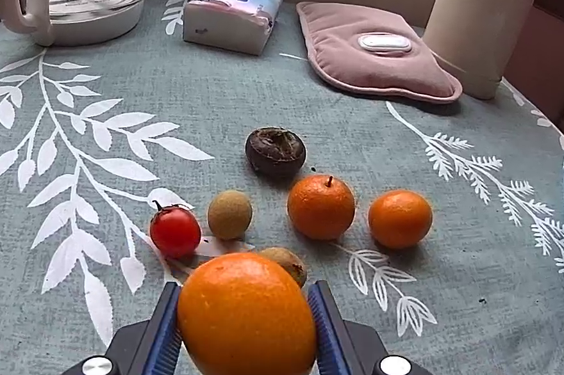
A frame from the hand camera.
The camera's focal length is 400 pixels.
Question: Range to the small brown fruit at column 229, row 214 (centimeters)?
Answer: It's roughly 22 centimeters from the lens.

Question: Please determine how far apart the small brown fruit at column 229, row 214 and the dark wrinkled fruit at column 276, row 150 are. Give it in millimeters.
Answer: Looks like 66 millimeters.

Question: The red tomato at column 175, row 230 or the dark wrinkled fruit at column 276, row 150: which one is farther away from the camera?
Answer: Farther: the dark wrinkled fruit

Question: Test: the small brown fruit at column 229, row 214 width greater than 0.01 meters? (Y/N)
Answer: Y

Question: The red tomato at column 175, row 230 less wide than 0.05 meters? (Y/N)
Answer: Y

